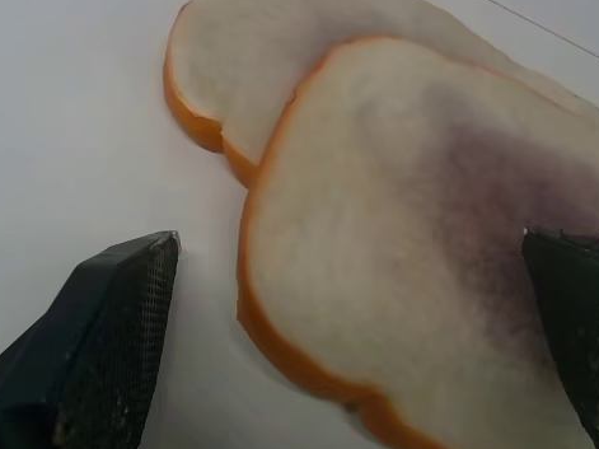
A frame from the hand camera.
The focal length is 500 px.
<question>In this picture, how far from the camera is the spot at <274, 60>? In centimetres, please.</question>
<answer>12</answer>
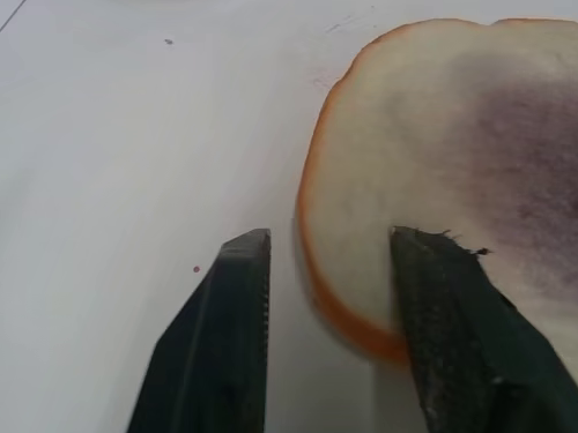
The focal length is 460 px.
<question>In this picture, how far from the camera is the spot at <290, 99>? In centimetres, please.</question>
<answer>14</answer>
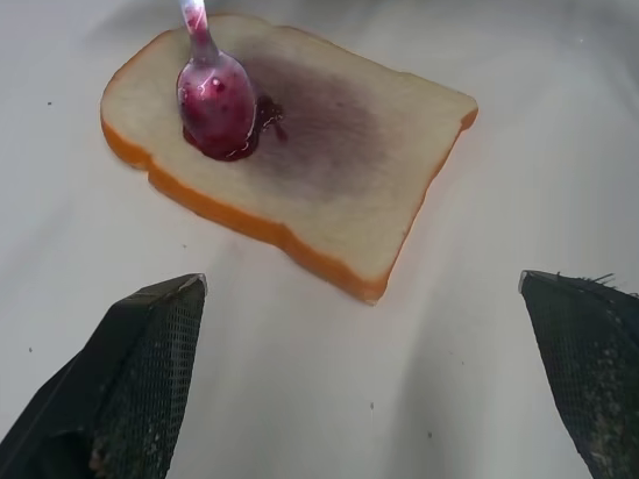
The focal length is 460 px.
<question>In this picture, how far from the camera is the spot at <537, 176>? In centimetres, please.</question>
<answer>19</answer>
